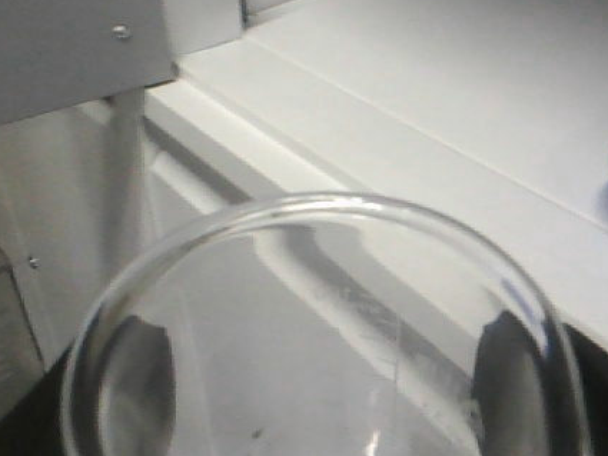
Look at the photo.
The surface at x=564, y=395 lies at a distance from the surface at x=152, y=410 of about 6 cm.
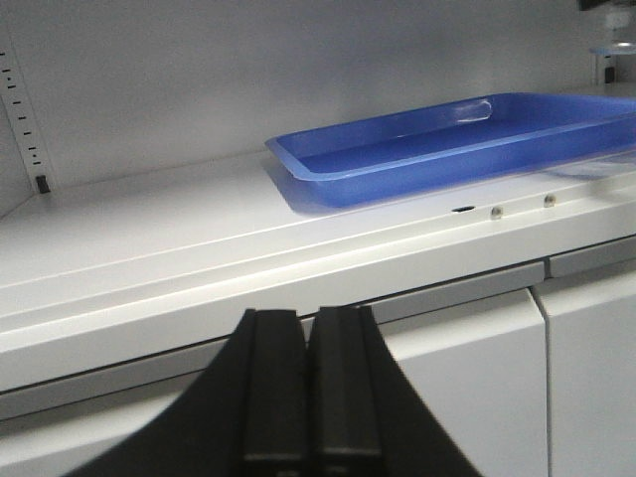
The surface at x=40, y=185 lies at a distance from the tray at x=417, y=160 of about 52 cm.
